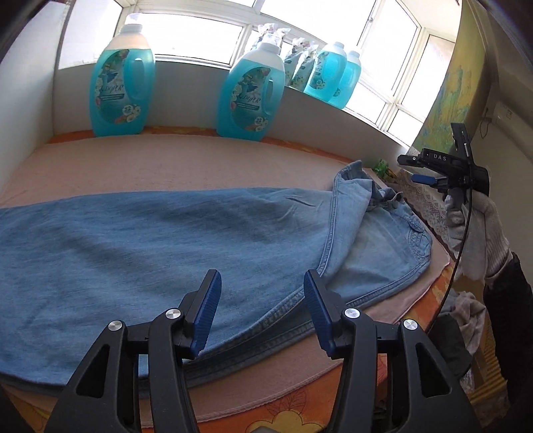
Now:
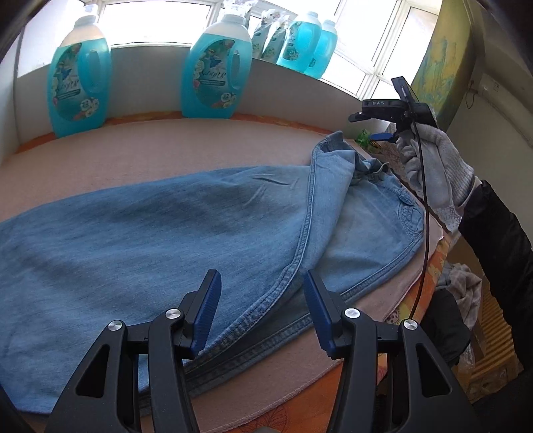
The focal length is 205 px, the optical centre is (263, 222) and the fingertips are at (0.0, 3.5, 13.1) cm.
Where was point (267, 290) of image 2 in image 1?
[296, 289]
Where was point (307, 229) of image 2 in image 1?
[330, 243]
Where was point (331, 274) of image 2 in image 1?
[347, 284]
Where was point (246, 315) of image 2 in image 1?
[278, 307]
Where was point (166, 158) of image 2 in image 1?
[207, 171]
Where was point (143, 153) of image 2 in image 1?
[185, 164]
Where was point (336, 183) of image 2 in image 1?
[355, 207]
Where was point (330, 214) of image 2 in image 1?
[349, 233]
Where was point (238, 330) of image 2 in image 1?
[267, 322]
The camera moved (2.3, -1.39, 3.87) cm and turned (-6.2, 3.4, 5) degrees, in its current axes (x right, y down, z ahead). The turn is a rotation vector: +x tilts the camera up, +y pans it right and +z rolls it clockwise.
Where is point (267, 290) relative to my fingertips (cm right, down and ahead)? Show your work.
Same point in image 1: (296, 289)
Lens distortion: small
Without the rotation = (296, 289) rotated by (6.2, -3.4, -5) degrees = (287, 262)
Parallax in y = 262 − 290 = -28 px
Pixels from centre = 262 − 222 = 40 px
Depth = (focal length × move down − pixels from centre × move ahead) / parallax = (205 × (-1.39) − 40 × 3.87) / (-28) = (-284.95 − 154.8) / (-28) = -439.75 / (-28) = 15.7 cm
Right of the camera ≈ 0.3 cm
Down from the camera ≈ 5.4 cm
Offset = (right, down, depth) − fingertips = (0.3, 5.4, 15.7) − (0.0, 3.5, 13.1) = (0.3, 1.9, 2.6) cm
Between the fingers? no
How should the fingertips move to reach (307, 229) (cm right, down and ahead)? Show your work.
Same point in image 1: (330, 243)
Lens distortion: too large to triangulate
Estimated depth ≈ 22.9 cm
Right of the camera = (x − centre x) × depth / focal length = (307 − 263) × 22.9 / 205 = 4.9 cm
Down from the camera = (y − centre y) × depth / focal length = (229 − 222) × 22.9 / 205 = 0.8 cm
Offset = (right, down, depth) − fingertips = (4.9, 0.8, 22.9) − (0.0, 3.5, 13.1) = (4.9, -2.7, 9.8) cm
Between the fingers? no
